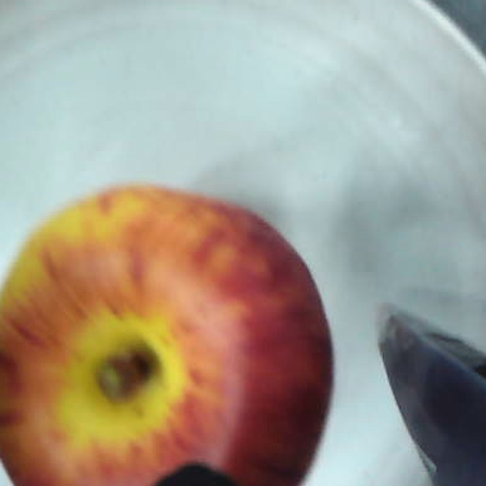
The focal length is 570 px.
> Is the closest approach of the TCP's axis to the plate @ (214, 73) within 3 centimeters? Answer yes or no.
no
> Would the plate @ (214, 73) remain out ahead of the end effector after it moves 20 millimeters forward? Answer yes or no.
yes
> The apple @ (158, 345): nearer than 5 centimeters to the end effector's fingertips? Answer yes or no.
yes
